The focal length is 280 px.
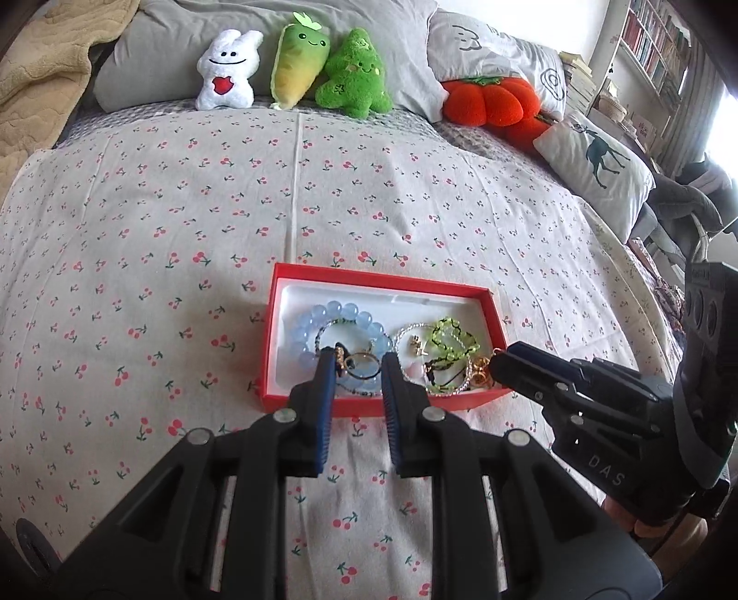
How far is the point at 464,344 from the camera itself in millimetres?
206

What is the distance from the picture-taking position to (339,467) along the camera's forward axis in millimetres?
167

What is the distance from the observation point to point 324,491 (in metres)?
0.154

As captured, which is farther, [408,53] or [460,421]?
[408,53]

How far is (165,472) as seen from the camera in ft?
0.154

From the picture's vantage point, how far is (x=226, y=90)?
14.83 inches

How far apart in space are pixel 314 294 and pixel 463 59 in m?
0.865

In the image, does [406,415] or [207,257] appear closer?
[406,415]

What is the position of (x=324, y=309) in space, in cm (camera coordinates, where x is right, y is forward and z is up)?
(-2.2, 19.0, -1.3)

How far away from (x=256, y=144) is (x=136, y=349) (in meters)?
0.277

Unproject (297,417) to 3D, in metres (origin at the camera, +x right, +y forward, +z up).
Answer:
(-0.017, 0.073, -0.036)

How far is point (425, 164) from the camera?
1.246 feet

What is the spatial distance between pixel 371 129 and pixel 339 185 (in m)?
0.149

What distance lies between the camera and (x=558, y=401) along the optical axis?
0.099 meters

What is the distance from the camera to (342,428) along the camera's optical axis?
0.608ft

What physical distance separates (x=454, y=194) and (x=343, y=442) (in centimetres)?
34.8

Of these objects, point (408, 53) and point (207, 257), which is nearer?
point (207, 257)

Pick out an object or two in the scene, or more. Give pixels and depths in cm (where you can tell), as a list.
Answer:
- deer cushion (598, 166)
- red box (383, 283): 20.9 cm
- neon green bead bracelet (455, 339)
- green-yellow carrot (300, 58): 38.0 cm
- green tree (358, 72): 42.1 cm
- white bunny (227, 69): 35.3 cm
